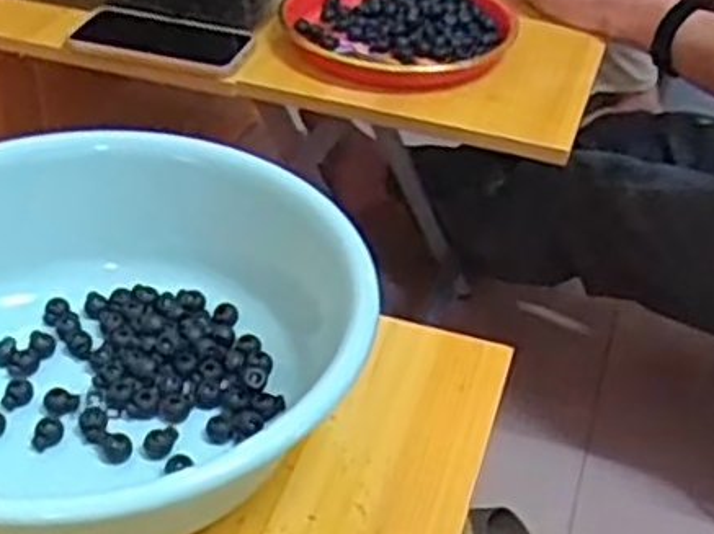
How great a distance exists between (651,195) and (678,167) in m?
0.050

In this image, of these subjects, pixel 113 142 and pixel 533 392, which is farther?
pixel 533 392

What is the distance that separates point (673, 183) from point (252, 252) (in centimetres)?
61.8

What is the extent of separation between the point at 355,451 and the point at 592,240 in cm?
61.7

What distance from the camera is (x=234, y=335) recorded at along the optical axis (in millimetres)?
606

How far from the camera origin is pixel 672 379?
1.329 m

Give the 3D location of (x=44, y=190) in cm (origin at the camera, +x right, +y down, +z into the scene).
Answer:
(-19.0, -4.6, 60.2)

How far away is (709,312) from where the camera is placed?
1035 millimetres

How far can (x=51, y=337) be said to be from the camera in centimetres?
60.1

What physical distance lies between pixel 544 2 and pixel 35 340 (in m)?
0.625

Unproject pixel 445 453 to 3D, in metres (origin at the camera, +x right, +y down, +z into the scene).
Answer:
(0.049, 0.105, 0.568)

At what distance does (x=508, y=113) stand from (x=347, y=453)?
41.7 centimetres

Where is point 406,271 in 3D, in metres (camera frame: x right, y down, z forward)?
(0.067, 0.008, 1.411)

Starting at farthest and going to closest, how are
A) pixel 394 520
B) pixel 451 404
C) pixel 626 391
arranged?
pixel 626 391, pixel 451 404, pixel 394 520

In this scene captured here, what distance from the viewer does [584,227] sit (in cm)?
111.1

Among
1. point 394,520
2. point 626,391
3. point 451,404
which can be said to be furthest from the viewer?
point 626,391

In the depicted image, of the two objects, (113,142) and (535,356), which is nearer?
(113,142)

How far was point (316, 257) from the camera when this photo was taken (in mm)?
641

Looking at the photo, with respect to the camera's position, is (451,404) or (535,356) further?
(535,356)

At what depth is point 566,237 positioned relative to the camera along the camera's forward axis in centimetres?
113.6

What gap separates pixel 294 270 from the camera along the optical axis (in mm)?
649

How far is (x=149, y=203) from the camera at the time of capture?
2.064 feet

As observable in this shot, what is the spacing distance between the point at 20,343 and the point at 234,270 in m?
0.140
